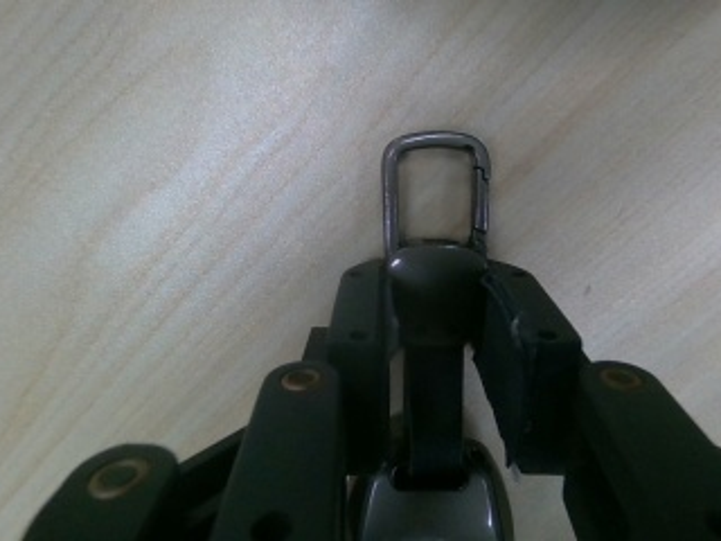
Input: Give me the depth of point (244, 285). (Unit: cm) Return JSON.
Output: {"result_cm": 10.9}
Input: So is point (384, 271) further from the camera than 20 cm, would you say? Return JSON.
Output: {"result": false}
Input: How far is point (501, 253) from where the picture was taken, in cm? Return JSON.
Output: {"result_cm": 10.5}
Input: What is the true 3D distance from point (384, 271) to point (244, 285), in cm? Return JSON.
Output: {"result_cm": 3.7}
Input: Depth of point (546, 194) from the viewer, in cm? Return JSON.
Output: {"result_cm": 10.1}
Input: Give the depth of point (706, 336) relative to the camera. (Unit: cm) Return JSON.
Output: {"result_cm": 10.9}
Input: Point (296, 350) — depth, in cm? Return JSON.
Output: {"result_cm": 11.3}
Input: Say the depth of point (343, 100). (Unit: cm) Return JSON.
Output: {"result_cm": 9.8}
